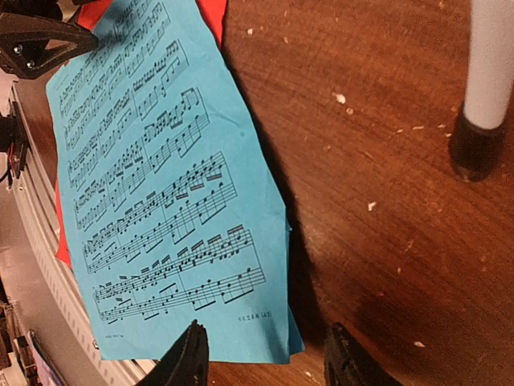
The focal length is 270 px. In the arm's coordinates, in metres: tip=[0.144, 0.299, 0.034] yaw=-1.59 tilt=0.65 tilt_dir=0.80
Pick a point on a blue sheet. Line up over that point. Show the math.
Blue sheet: pixel (173, 209)
Spot straight below the gripper: (285, 319)
Gap right in the picture: about -0.067 m
Gap up in the picture: about 0.047 m
Picture right, in the arm's axes = (cos(yaw), sin(yaw)) = (cos(-1.59), sin(-1.59)) = (-0.019, -1.000)
Picture up, in the arm's axes = (-sin(yaw), cos(yaw)) = (1.000, -0.019)
Move = gap right * picture right + gap up * picture up = -0.067 * (-0.019, -1.000) + 0.047 * (1.000, -0.019) = (0.048, 0.066) m
Target = tip + move = (0.144, 0.299) + (0.048, 0.066) = (0.192, 0.365) m
Distance to move = sqrt(0.048^2 + 0.066^2) = 0.082 m
Lined up already (within 0.02 m)? 0.082 >= 0.02, so no
